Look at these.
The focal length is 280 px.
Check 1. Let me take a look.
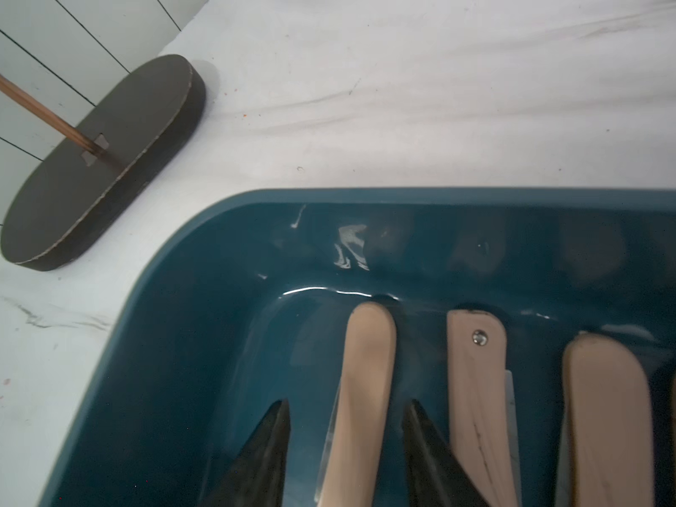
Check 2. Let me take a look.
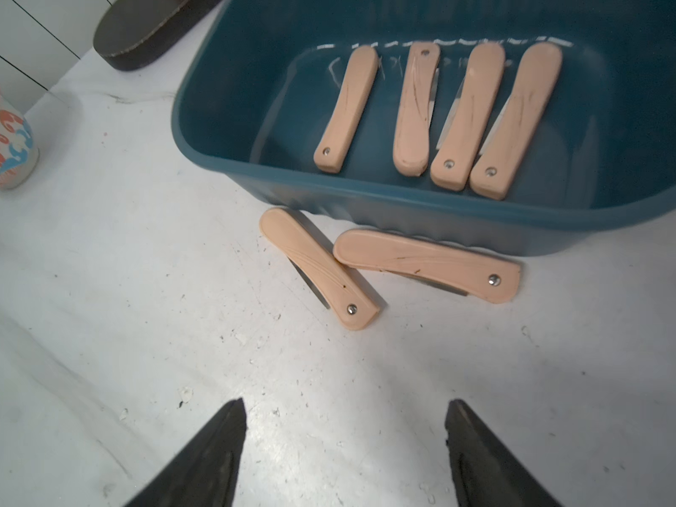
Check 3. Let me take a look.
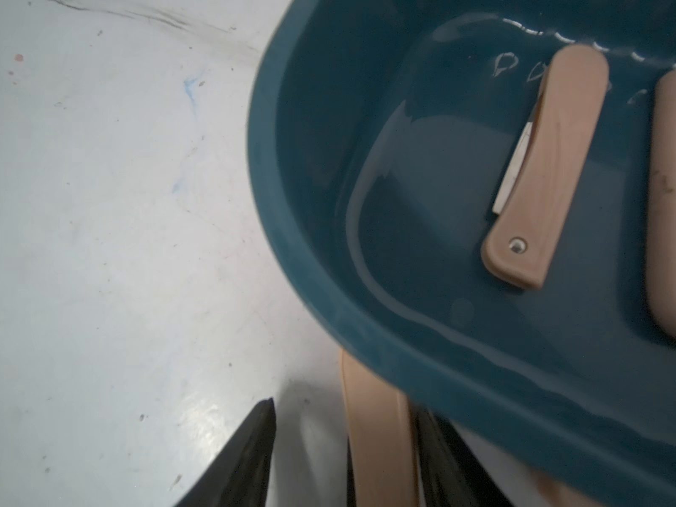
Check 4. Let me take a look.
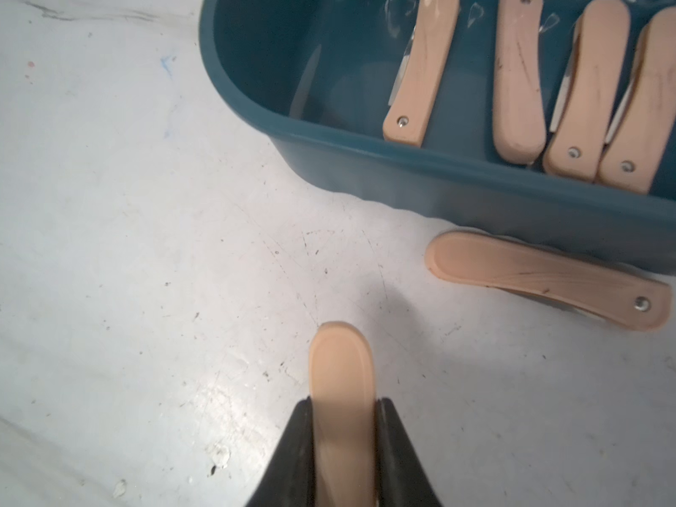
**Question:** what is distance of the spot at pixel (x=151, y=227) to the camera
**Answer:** ~162 mm.

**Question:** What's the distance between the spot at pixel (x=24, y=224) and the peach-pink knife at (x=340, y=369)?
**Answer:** ~208 mm.

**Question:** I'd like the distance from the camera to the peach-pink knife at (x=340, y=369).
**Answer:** ~93 mm.

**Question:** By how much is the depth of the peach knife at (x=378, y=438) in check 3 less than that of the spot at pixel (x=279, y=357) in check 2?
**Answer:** 85 mm.

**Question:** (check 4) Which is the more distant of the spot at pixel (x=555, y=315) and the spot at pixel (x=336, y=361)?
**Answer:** The spot at pixel (x=555, y=315).

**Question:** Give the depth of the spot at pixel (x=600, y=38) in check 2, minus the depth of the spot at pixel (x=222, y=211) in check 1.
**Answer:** 48 mm.

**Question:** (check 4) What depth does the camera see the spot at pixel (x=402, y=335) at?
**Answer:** ~131 mm.

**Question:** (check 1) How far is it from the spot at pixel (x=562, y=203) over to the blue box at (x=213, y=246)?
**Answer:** ~118 mm.

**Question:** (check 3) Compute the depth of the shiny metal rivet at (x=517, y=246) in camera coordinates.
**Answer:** ~96 mm.

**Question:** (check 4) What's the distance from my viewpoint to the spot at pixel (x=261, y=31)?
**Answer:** ~127 mm.

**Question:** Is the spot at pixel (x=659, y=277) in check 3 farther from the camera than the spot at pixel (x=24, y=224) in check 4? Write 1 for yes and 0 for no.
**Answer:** 0

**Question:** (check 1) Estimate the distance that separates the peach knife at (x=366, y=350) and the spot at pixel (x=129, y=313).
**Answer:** ~89 mm.

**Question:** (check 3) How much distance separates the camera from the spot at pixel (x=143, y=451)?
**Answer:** ~101 mm.

